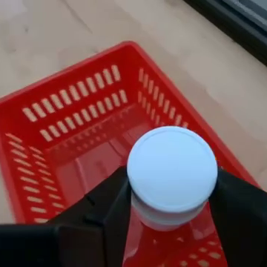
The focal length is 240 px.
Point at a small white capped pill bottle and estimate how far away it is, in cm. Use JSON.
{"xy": [172, 176], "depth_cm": 9.0}
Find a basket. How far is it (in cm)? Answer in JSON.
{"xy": [54, 126], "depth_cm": 18.7}
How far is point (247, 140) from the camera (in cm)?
19.3
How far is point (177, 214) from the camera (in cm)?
8.7
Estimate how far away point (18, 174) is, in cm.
14.1
